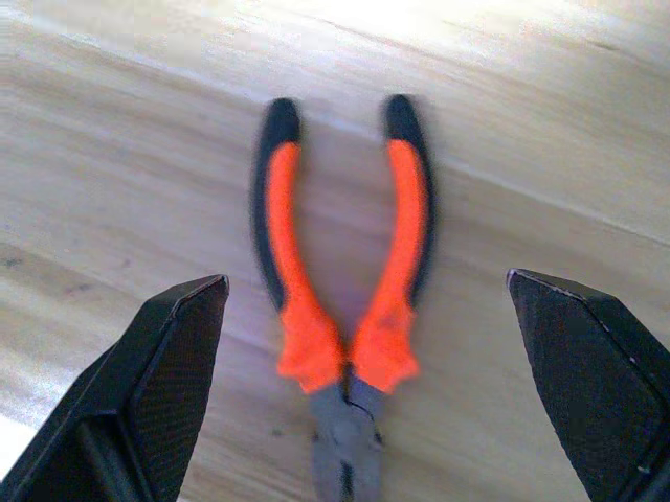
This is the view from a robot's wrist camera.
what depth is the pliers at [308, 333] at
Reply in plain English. Somewhere near 0.128 m.
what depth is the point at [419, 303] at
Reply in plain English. Somewhere near 0.136 m.
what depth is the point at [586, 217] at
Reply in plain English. Somewhere near 0.137 m.
